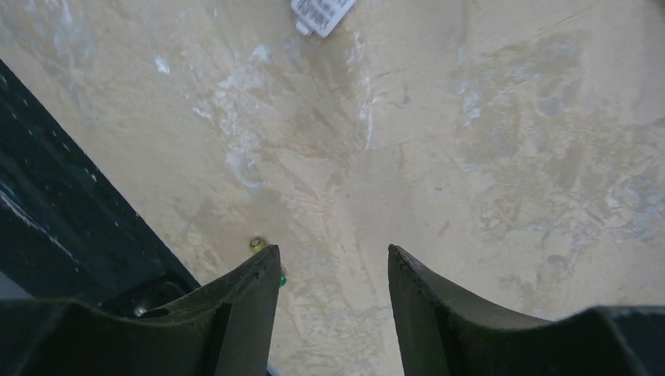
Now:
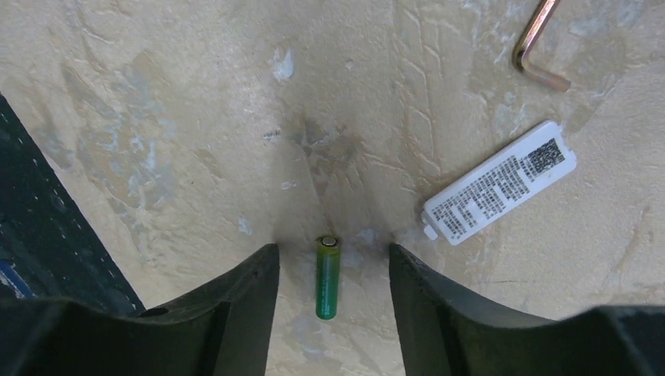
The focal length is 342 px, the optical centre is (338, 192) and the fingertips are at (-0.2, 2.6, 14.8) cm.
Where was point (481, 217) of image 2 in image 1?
[336, 6]
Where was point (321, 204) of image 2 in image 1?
[217, 30]
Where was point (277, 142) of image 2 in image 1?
out of view
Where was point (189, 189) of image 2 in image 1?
[107, 37]
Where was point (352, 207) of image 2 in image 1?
[241, 25]
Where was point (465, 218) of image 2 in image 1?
[325, 10]
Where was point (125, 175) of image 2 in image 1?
[49, 34]
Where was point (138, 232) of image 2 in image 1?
[76, 92]
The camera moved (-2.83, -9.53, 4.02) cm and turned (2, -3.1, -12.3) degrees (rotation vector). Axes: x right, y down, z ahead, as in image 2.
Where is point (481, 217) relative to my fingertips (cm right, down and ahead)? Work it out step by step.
In image 1: (336, 6)
Lens distortion: small
Without the rotation = (336, 6) rotated by (-2, 3.1, 12.3) degrees = (392, 26)
Shift in y = 26 - 217 = -191 px
Pixels from centre = 26 - 192 = -166 px
Depth = (focal length · move down - pixels from centre · move ahead) / shift = (342 · (-9.53) - (-166) · 4.02) / (-191) = (-3259.26 - (-667.32)) / (-191) = -2591.94 / (-191) = 13.6 cm
Right of the camera = (x - centre x) · depth / focal length = (481 - 338) · 13.6 / 342 = 5.7 cm
Down from the camera = (y - centre y) · depth / focal length = (217 - 192) · 13.6 / 342 = 1.0 cm
From the fingertips = (right, down, depth) - fingertips = (5.7, 1.0, 13.6) - (-0.2, 2.6, 14.8) = (5.9, -1.6, -1.2) cm
Is that point where the fingertips would close? no
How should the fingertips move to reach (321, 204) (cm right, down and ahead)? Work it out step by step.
In image 1: (217, 30)
Lens distortion: small
Without the rotation = (217, 30) rotated by (-2, 3.1, 12.3) degrees = (274, 27)
Shift in y = 27 - 204 = -177 px
Pixels from centre = 27 - 192 = -165 px
Depth = (focal length · move down - pixels from centre · move ahead) / shift = (342 · (-9.53) - (-165) · 4.02) / (-177) = (-3259.26 - (-663.3)) / (-177) = -2595.96 / (-177) = 14.7 cm
Right of the camera = (x - centre x) · depth / focal length = (321 - 338) · 14.7 / 342 = -0.7 cm
Down from the camera = (y - centre y) · depth / focal length = (204 - 192) · 14.7 / 342 = 0.5 cm
From the fingertips = (right, down, depth) - fingertips = (-0.7, 0.5, 14.7) - (-0.2, 2.6, 14.8) = (-0.5, -2.1, -0.1) cm
Is that point where the fingertips would close? maybe
